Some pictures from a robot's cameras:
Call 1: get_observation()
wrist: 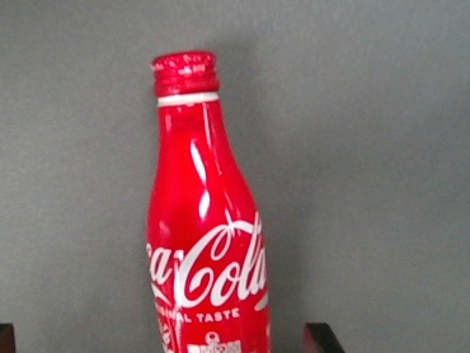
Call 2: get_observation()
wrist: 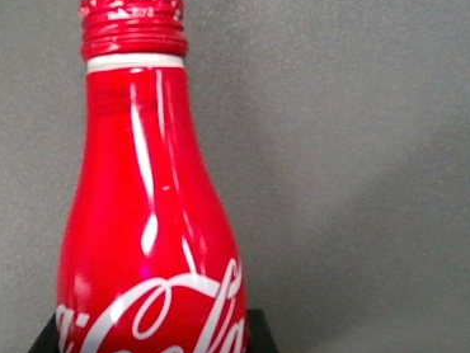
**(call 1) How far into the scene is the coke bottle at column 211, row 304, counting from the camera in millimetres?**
189 mm

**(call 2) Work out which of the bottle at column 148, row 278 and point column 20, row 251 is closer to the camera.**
the bottle at column 148, row 278

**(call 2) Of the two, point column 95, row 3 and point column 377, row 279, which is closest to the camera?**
point column 95, row 3

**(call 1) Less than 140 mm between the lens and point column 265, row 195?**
no

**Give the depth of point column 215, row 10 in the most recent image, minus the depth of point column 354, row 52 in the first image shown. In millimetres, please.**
-77 mm

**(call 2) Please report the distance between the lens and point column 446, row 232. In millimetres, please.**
165 mm

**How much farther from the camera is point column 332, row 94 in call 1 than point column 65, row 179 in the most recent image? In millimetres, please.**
78 mm

